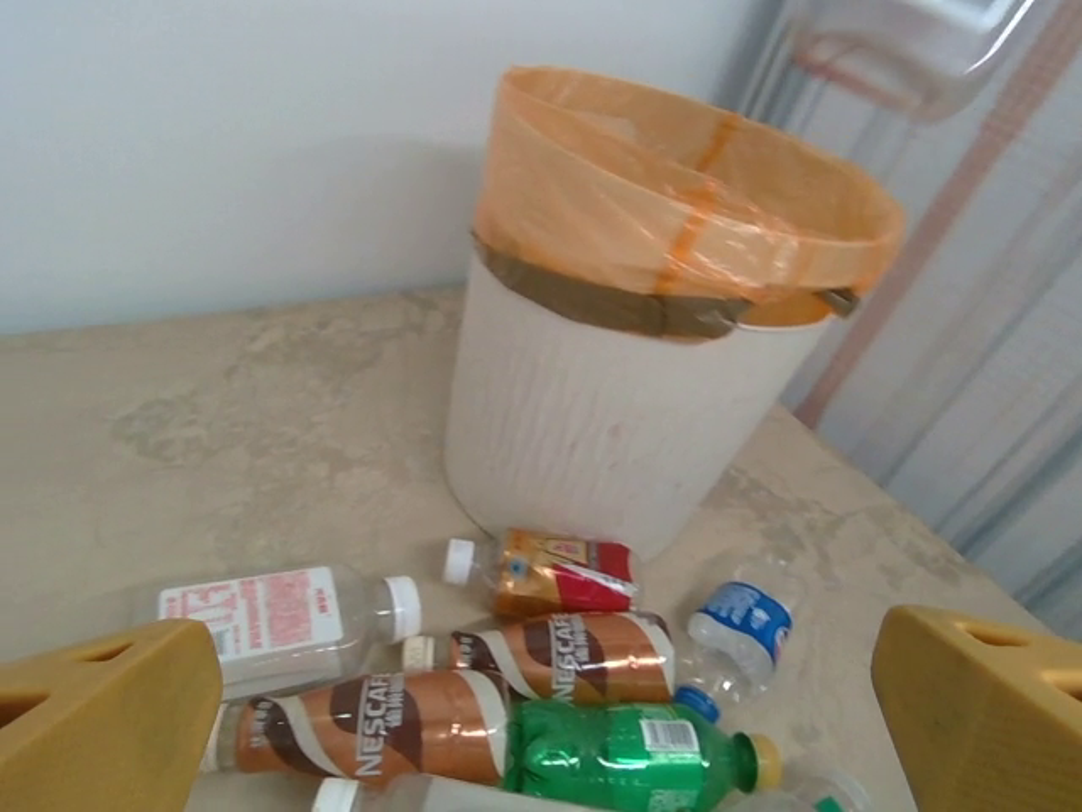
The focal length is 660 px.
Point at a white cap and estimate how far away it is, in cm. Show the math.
Pixel: (460, 548)
Edge pixels: (454, 582), (463, 541)
Apparent size = sqrt((463 - 454)**2 + (582 - 541)**2) = 42 px
Real size ~ 2.8 cm
Distance from the camera = focal length * real size / apparent size = 660 * 2.8 / 42 = 44.0 cm
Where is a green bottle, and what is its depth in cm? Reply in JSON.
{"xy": [606, 757], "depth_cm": 34.7}
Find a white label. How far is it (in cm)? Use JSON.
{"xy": [257, 616], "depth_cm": 36.6}
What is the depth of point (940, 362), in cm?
69.8
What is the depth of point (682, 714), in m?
0.38
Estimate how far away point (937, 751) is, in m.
0.08
